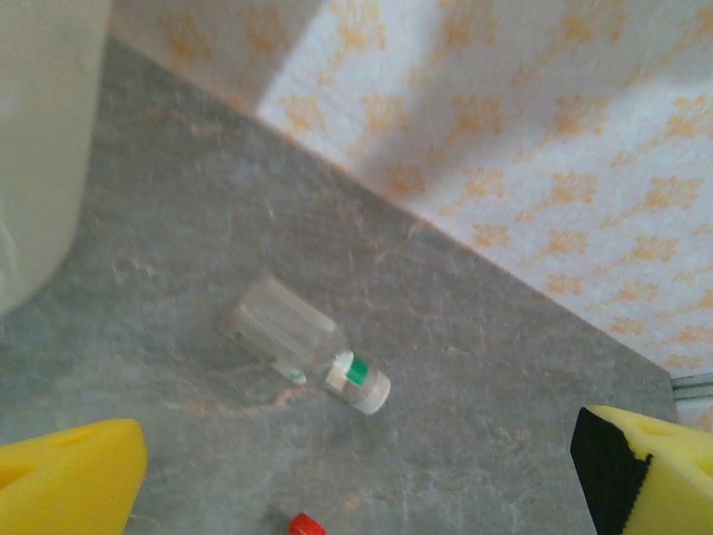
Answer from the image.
The forward offset of the white cap from the gripper's fingertips along the gripper's pointing direction is 0.24 m.
The forward offset of the orange-patterned wallpaper from the gripper's fingertips along the gripper's pointing direction is 0.38 m.
The forward offset of the bottle at (281,328) from the gripper's fingertips along the gripper's pointing direction is 0.24 m.
